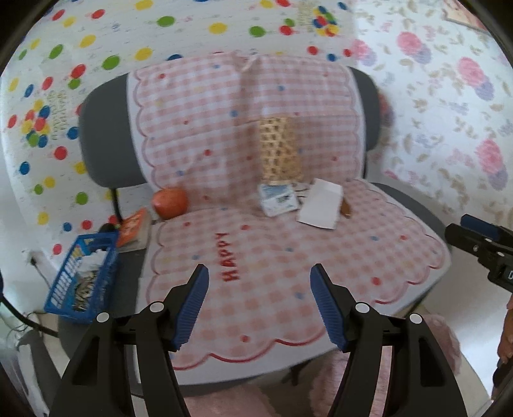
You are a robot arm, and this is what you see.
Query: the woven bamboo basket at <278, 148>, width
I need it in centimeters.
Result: 7.3 cm
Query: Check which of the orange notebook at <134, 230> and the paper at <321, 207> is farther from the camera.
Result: The paper
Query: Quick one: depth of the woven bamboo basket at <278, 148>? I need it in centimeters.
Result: 36.3 cm
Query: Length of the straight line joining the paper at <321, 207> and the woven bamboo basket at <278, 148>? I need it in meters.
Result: 0.147 m
